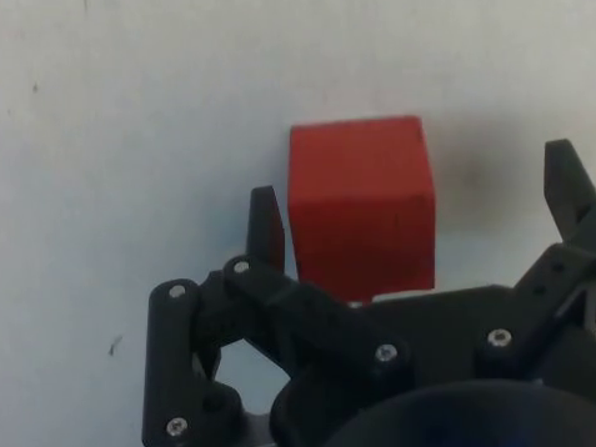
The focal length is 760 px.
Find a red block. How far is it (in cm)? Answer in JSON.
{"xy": [361, 196], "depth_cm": 24.3}
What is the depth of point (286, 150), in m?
0.29
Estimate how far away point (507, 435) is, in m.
0.11
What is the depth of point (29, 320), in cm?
35.5
